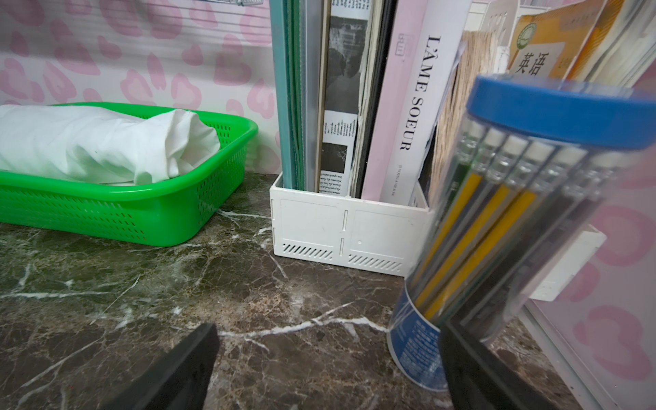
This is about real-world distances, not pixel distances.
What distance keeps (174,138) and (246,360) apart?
20.8 centimetres

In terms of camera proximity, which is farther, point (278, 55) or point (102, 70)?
point (102, 70)

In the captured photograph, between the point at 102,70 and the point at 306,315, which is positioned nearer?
the point at 306,315

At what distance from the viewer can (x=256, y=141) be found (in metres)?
0.477

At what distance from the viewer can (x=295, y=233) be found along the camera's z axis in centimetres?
26.5

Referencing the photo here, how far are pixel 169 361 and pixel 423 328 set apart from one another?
14.9cm

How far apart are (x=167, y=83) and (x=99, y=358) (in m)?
0.424

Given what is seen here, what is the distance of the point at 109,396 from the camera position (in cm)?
16.8

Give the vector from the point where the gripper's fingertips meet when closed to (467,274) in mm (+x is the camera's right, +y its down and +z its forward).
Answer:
(79, -15, 33)

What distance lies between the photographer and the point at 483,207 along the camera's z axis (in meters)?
0.111

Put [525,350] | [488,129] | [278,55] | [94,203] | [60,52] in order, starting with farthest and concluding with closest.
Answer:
[60,52] → [94,203] → [525,350] → [278,55] → [488,129]

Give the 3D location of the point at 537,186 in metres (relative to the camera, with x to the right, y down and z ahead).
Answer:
(0.087, -0.007, 0.094)

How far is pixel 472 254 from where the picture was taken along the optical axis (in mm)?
123

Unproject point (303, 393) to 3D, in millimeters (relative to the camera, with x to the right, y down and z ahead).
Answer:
(-17, 136, 177)

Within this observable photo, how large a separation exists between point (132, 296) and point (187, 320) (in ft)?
0.228

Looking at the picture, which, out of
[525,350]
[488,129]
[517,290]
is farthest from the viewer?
[525,350]

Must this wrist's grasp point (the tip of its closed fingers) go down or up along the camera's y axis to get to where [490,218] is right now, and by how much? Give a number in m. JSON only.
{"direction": "up", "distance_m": 0.045}

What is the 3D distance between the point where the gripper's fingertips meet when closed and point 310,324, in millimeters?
139

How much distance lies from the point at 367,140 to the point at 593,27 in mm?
242

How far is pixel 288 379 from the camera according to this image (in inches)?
7.24

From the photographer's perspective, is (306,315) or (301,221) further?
(301,221)

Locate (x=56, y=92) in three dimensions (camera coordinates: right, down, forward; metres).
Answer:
(-0.514, -0.202, 0.437)

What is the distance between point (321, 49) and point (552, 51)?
0.278 m

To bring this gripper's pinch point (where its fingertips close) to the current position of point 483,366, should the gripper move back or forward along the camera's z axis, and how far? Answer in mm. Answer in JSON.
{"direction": "back", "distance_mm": 25}

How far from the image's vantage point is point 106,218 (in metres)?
0.255

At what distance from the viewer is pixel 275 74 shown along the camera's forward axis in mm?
198

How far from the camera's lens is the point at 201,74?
42.2cm
